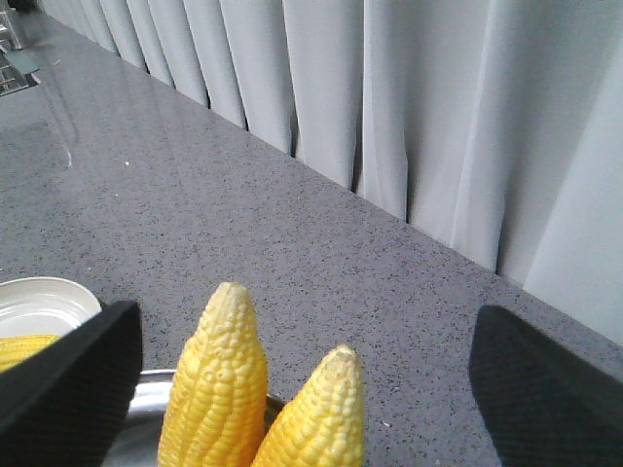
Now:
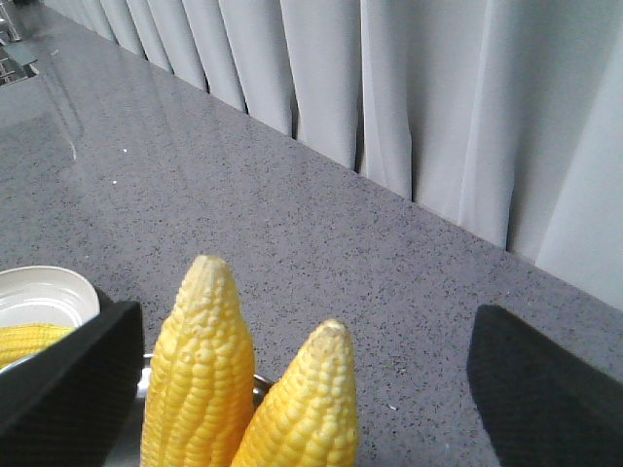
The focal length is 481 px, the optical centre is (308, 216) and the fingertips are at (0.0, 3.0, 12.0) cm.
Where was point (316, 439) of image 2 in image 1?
[327, 454]
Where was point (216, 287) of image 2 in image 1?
[238, 312]
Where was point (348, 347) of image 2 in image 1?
[358, 371]
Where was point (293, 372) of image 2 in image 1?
[307, 392]
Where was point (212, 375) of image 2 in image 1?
[231, 393]
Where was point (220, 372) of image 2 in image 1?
[238, 390]
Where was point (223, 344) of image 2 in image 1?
[242, 365]
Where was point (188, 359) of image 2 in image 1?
[210, 378]
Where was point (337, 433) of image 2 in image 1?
[346, 449]
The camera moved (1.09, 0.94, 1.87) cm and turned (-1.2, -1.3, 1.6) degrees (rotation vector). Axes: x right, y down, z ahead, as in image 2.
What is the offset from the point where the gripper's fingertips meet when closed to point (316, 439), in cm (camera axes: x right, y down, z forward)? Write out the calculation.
Match in image 1: (327, 454)
Lens distortion: small
Without the rotation = (327, 454) rotated by (1.2, 1.3, -1.6) degrees = (344, 441)
Disparity in x = 344 − 316 = 28 px
Pixels from centre = 344 − 308 = 36 px
Depth = (focal length × move right − pixels from centre × move ahead) / disparity = (481 × 1.09 − 36 × 1.87) / 28 = (524.29 − 67.32) / 28 = 456.97 / 28 = 16.3 cm
Right of the camera = (x − centre x) × depth / focal length = (316 − 308) × 16.3 / 481 = 0.3 cm
Down from the camera = (y − centre y) × depth / focal length = (439 − 216) × 16.3 / 481 = 7.6 cm
From the fingertips = (right, down, depth) − fingertips = (0.3, 7.6, 16.3) − (0.0, 3.0, 12.0) = (0.3, 4.6, 4.3) cm
Is that point where the fingertips would close? no
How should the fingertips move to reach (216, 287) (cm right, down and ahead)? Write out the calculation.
Match in image 1: (238, 312)
Lens distortion: small
Without the rotation = (238, 312) rotated by (1.2, 1.3, -1.6) degrees = (252, 303)
Disparity in x = 252 − 216 = 36 px
Pixels from centre = 252 − 308 = -56 px
Depth = (focal length × move right − pixels from centre × move ahead) / disparity = (481 × 1.09 − (-56) × 1.87) / 36 = (524.29 − (-104.72)) / 36 = 629.01 / 36 = 17.5 cm
Right of the camera = (x − centre x) × depth / focal length = (216 − 308) × 17.5 / 481 = -3.3 cm
Down from the camera = (y − centre y) × depth / focal length = (287 − 216) × 17.5 / 481 = 2.6 cm
From the fingertips = (right, down, depth) − fingertips = (-3.3, 2.6, 17.5) − (0.0, 3.0, 12.0) = (-3.3, -0.4, 5.5) cm
Is that point where the fingertips would close? no
